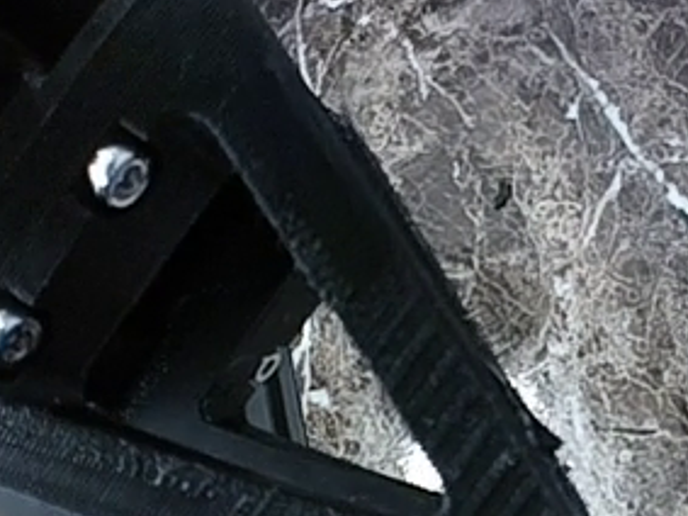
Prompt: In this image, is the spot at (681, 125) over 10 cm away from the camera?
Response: yes

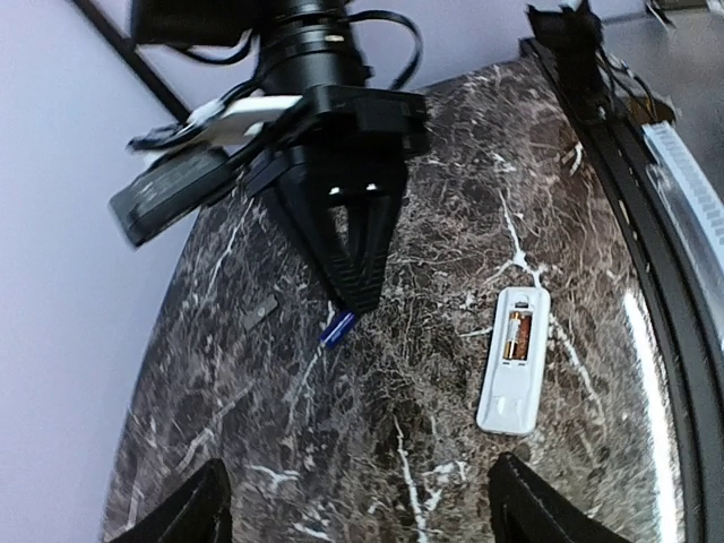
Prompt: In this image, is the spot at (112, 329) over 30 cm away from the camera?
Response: yes

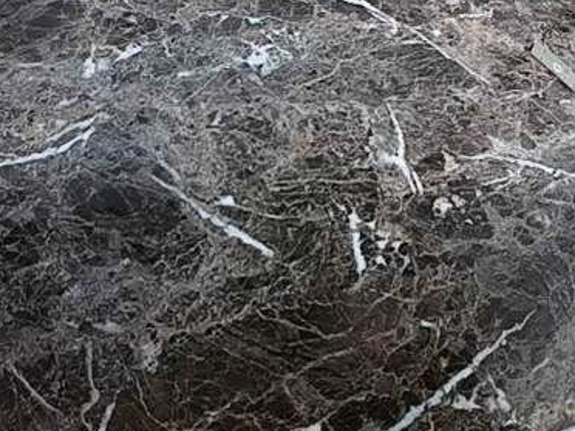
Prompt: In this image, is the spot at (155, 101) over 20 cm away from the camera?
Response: yes

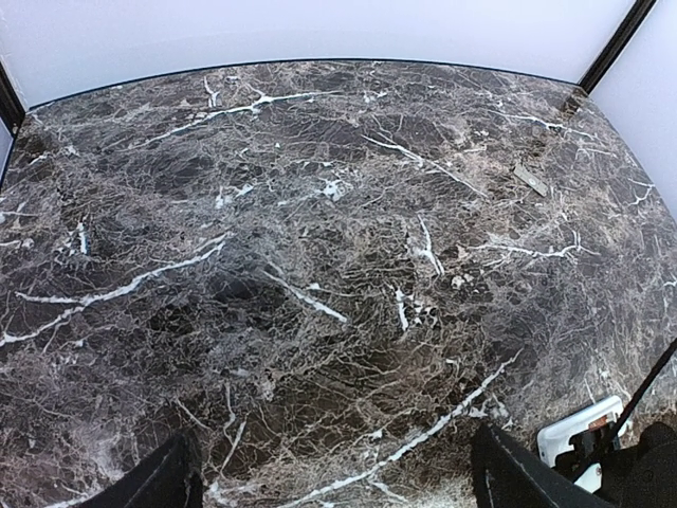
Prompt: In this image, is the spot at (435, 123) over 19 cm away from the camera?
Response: yes

